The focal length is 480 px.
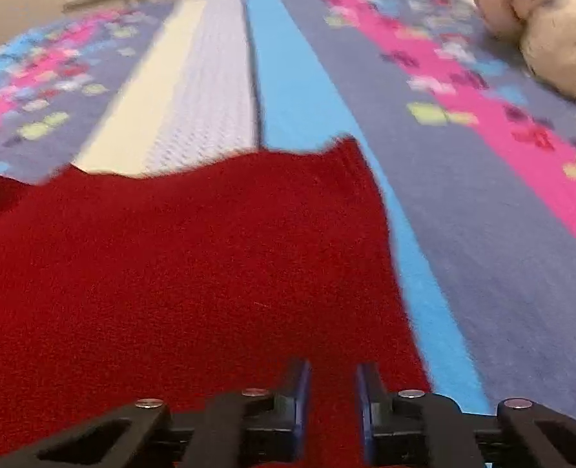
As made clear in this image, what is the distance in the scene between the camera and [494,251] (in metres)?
0.32

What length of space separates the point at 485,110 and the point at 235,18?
0.73 metres

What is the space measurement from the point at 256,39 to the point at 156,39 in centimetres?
25.3

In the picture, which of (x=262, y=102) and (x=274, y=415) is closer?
(x=274, y=415)

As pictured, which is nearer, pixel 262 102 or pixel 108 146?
pixel 108 146

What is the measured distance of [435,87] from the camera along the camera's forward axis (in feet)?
2.03

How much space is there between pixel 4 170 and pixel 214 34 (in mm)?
578

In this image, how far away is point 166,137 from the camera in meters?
0.52

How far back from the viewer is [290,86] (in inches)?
24.59

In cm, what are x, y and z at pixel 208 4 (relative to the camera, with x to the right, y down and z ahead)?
(-23.9, -66.3, 127.7)

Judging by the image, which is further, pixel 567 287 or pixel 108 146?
pixel 108 146

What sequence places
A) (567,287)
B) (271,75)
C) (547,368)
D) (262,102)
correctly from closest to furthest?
(547,368)
(567,287)
(262,102)
(271,75)

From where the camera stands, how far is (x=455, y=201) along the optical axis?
37.1 cm

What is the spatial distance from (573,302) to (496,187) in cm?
14.7

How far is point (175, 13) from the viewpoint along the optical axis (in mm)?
1208

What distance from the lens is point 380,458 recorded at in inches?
3.40

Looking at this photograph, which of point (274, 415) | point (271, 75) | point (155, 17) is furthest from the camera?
point (155, 17)

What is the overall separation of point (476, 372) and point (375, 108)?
1.262ft

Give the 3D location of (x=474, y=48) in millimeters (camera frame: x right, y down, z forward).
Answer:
(333, -343, 790)

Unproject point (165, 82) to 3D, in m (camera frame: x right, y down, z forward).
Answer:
(-0.186, -0.226, 0.687)

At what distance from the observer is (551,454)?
0.06 metres

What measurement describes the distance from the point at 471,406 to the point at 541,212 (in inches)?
8.17

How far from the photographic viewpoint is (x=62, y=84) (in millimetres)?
767
